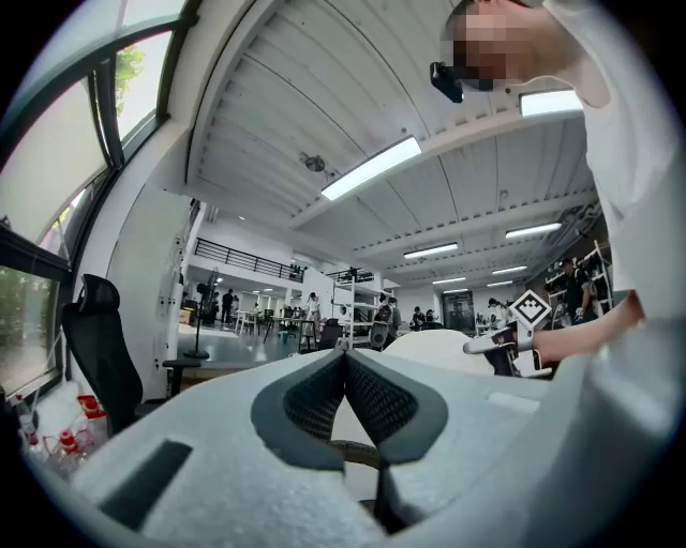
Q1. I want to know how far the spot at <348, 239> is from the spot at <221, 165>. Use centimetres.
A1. 284.1 cm.

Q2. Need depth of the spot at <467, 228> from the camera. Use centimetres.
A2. 263.4 cm.

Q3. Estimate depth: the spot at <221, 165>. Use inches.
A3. 66.8 in.

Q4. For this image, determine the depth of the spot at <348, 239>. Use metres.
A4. 3.747 m.

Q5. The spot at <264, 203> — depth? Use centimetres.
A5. 258.4 cm.

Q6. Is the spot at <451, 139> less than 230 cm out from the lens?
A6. Yes.

